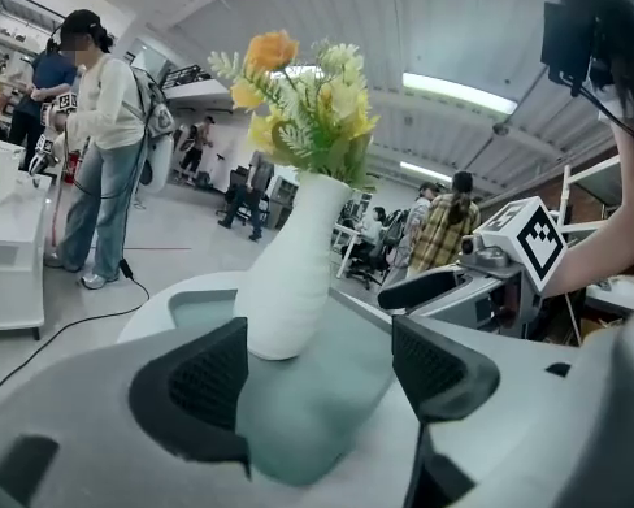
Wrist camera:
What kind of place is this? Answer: It looks like a busy indoor workshop or lab with a white ceiling and strip lights.
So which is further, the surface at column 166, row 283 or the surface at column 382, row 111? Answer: the surface at column 382, row 111
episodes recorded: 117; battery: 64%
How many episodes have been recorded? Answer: 117 episodes
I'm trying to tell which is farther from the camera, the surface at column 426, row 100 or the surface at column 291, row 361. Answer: the surface at column 426, row 100
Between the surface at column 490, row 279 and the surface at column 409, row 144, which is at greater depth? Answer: the surface at column 409, row 144
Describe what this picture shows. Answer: A white vase of yellow and orange flowers stands between the black-tipped jaws of a gripper, with several people standing and working in a large room behind it.
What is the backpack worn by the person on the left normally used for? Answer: It is used for carrying things on your back.
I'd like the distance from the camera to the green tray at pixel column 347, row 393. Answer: 20cm
